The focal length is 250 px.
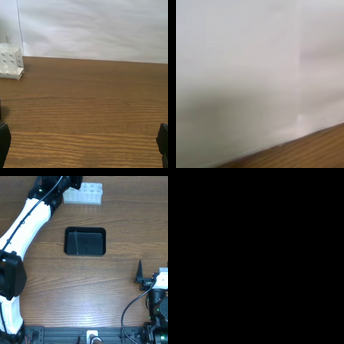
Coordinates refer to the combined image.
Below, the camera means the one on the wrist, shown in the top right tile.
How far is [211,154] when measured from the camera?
1.226 feet

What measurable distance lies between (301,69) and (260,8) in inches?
3.87

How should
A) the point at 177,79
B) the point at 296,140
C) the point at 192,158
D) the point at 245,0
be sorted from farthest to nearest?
the point at 296,140 > the point at 192,158 > the point at 177,79 > the point at 245,0

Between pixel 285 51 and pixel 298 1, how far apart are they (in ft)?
0.20

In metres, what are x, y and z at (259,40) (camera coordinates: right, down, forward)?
(0.001, -0.045, 0.263)

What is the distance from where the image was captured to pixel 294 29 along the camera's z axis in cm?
26.6

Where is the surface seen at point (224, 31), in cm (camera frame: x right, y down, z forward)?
(-3.1, -4.9, 24.8)

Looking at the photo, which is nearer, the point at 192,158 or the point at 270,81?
the point at 270,81

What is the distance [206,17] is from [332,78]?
0.18 meters

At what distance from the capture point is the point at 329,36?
28.4 cm

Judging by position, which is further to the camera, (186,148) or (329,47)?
(186,148)

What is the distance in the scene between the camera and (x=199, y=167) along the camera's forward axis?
0.39m

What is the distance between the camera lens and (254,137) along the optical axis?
373 mm

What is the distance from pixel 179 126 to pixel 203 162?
0.09m

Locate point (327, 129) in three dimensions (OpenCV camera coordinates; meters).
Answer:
(0.118, 0.078, 0.411)

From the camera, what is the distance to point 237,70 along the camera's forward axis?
0.926 feet

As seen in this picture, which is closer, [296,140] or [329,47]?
[329,47]

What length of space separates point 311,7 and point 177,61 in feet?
0.47

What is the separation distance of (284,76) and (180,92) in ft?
0.39

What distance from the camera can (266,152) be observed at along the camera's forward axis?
39.5 cm

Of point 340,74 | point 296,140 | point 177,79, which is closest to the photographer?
point 177,79

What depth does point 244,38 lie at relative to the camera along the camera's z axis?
0.26 meters

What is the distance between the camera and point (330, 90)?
351 mm
